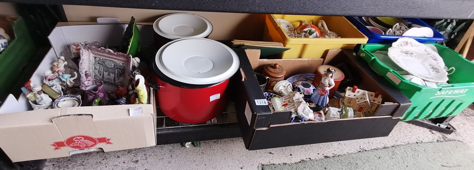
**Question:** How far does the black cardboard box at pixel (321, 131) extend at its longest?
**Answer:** 56.1 cm.

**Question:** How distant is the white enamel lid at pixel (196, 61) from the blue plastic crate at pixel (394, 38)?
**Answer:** 78.3 cm.

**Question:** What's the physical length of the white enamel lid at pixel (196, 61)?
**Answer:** 26.3 cm.

